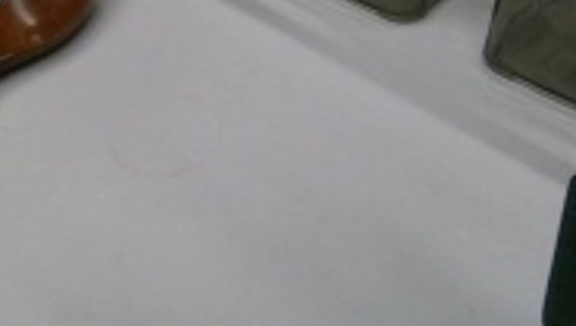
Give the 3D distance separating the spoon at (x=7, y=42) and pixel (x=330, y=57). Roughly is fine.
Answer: about 0.12 m
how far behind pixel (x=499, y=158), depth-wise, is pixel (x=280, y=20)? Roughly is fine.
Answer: about 0.05 m
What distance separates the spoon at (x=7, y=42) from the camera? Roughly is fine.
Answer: about 0.25 m
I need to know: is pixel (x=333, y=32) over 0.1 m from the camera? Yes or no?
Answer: yes
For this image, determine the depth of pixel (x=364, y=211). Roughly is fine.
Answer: about 0.21 m
